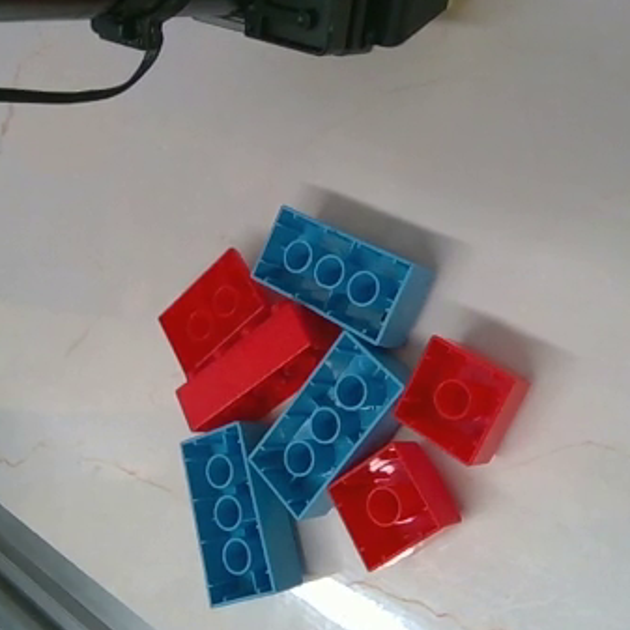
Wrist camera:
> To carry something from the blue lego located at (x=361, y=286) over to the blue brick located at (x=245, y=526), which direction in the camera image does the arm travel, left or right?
left
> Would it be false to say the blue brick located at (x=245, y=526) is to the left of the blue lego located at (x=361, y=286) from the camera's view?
no
